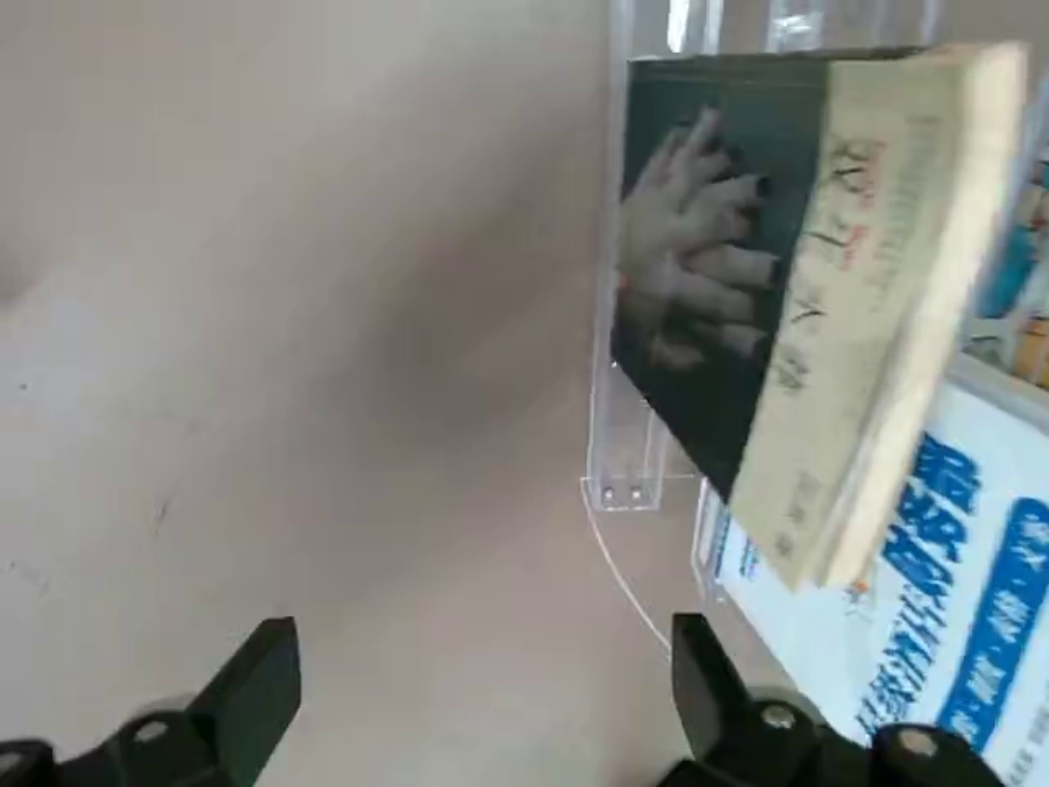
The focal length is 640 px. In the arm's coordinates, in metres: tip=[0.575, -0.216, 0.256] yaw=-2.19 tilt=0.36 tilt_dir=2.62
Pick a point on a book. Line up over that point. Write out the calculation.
Book: pixel (722, 279)
Going straight down, the gripper lands at: (497, 297)
Error right in the image ≈ 0.092 m
Error up in the image ≈ 0.045 m
Image right, in the arm's axes = (cos(yaw), sin(yaw)) = (cos(-2.19), sin(-2.19)) = (-0.580, -0.814)
Image up, in the arm's axes = (-sin(yaw), cos(yaw)) = (0.814, -0.580)
Move = error right · image right + error up · image up = 0.092 · (-0.580, -0.814) + 0.045 · (0.814, -0.580) = (-0.017, -0.101) m
New position = tip + move = (0.575, -0.216) + (-0.017, -0.101) = (0.558, -0.317) m
Distance to move = √((-0.017)² + (-0.101)²) = 0.102 m
Already lined up (within 0.02 m)? 0.102 ≥ 0.02, so no
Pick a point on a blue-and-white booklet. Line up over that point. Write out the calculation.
Blue-and-white booklet: pixel (918, 556)
Going straight down, the gripper lands at: (497, 297)
Error right in the image ≈ 0.143 m
Error up in the image ≈ -0.026 m
Image right, in the arm's axes = (cos(yaw), sin(yaw)) = (cos(-2.19), sin(-2.19)) = (-0.580, -0.814)
Image up, in the arm's axes = (-sin(yaw), cos(yaw)) = (0.814, -0.580)
Move = error right · image right + error up · image up = 0.143 · (-0.580, -0.814) + (-0.026) · (0.814, -0.580) = (-0.104, -0.101) m
New position = tip + move = (0.575, -0.216) + (-0.104, -0.101) = (0.471, -0.317) m
Distance to move = √((-0.104)² + (-0.101)²) = 0.145 m
Already lined up (within 0.02 m)? 0.145 ≥ 0.02, so no
